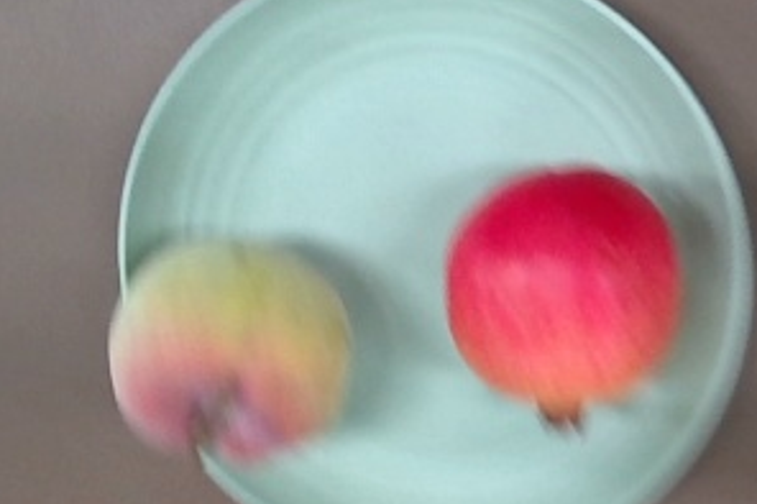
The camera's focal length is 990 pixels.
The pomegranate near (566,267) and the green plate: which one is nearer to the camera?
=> pomegranate
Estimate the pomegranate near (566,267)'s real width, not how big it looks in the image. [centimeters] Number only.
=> 7.7
